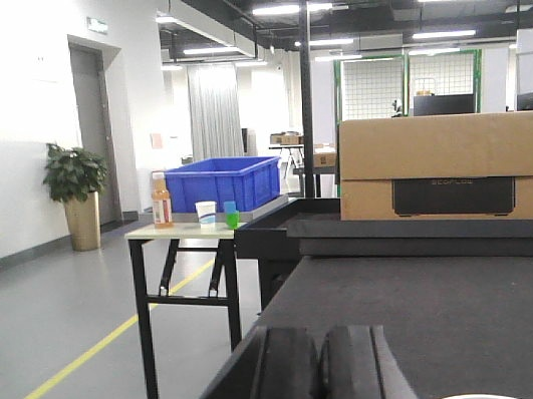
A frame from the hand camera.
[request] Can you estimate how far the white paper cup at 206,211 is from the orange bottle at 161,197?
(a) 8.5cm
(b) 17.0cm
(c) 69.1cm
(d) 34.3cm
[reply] b
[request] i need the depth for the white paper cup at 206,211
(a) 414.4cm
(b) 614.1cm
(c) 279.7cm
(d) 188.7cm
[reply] d
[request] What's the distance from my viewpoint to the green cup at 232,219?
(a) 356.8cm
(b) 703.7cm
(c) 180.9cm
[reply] c
